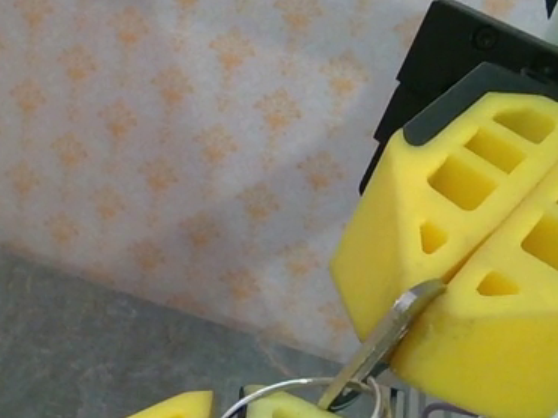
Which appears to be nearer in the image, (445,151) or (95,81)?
(445,151)

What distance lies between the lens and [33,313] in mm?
703

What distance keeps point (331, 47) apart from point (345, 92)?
55mm

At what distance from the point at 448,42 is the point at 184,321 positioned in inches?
26.03

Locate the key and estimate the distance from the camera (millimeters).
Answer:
(379, 346), 91 millimeters

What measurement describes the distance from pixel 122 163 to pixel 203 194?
124 mm

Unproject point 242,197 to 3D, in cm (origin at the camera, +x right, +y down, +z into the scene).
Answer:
(-4.9, -1.5, 78.2)

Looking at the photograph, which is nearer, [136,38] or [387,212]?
[387,212]

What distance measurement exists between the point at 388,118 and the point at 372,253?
0.077 meters

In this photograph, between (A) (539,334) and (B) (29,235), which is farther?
(B) (29,235)

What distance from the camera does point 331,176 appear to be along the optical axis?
747mm

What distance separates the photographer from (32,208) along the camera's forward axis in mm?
861

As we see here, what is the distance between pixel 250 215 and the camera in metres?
0.787

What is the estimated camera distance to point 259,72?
0.728 meters

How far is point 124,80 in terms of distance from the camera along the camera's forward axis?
2.523 ft

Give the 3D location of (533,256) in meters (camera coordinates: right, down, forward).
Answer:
(0.040, 0.007, 0.097)

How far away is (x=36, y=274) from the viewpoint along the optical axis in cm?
78.6

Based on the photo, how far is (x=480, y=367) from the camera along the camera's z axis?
95 millimetres
